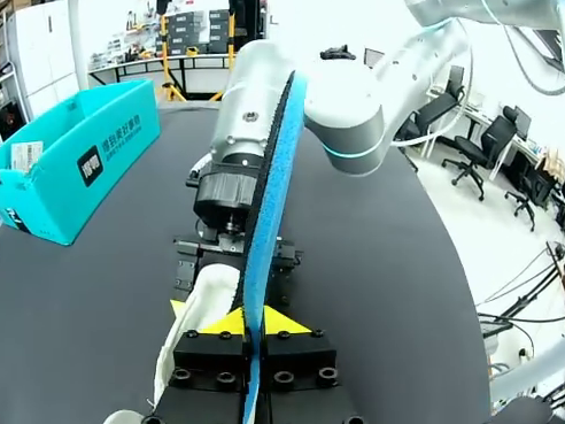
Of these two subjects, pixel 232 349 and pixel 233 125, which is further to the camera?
pixel 233 125

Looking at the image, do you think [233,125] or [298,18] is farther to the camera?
[298,18]

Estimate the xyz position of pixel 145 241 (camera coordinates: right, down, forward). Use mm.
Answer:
(-206, 45, 322)

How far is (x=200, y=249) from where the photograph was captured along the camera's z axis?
24.1 cm

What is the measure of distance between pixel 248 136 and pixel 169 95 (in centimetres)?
274.9

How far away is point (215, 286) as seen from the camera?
0.588 feet

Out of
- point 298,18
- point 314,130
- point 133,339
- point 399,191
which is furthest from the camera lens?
point 298,18

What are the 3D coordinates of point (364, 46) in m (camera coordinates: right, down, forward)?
(1.030, -1.943, 2.273)

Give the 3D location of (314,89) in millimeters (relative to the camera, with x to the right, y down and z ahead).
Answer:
(40, -144, 259)

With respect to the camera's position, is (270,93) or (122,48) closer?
(270,93)

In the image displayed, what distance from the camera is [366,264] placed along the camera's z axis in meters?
0.345

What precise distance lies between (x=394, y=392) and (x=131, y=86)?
78.7 centimetres

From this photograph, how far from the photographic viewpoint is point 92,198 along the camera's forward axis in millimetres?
335

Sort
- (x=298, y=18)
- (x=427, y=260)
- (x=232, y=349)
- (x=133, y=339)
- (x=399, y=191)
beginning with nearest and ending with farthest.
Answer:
(x=232, y=349) → (x=133, y=339) → (x=427, y=260) → (x=399, y=191) → (x=298, y=18)

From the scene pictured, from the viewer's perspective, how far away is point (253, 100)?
24.6cm

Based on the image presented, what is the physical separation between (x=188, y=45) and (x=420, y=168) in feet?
9.316

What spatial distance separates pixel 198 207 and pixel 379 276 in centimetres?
27.6

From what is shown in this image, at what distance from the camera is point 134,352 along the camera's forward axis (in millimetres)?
206

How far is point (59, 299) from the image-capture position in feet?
0.712

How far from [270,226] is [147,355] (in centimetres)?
24.3

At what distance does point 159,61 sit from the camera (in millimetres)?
2091

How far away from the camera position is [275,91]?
25.8cm

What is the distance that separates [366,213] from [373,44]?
112.25 inches
